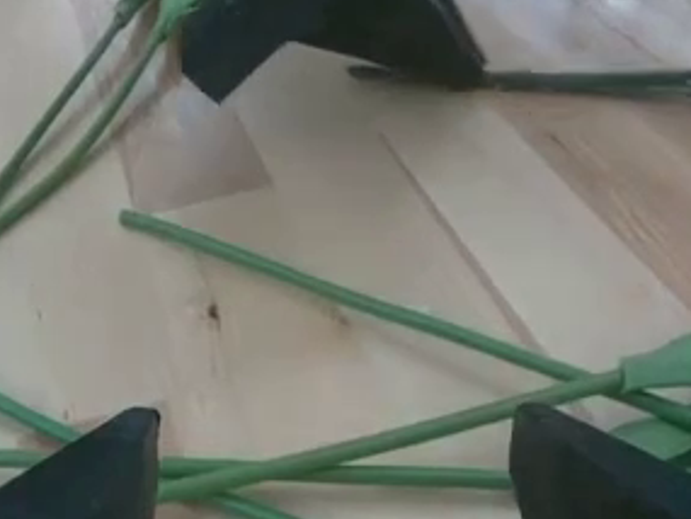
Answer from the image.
Prompt: What's the distance to the surface at (117, 139) from the camera position?
Response: 27.8 cm

Prompt: As seen in the photo, which lies farther from the camera: the surface at (667, 180) or the surface at (447, 362)?
Response: the surface at (667, 180)

Prompt: Need the farther of the surface at (185, 61) and the surface at (415, 510) from the camera.
Response: the surface at (185, 61)

Prompt: Tell me the distance between the camera and the surface at (650, 464).
Response: 8.8 cm

Prompt: what depth is the surface at (617, 248) at
Response: 23.9 cm

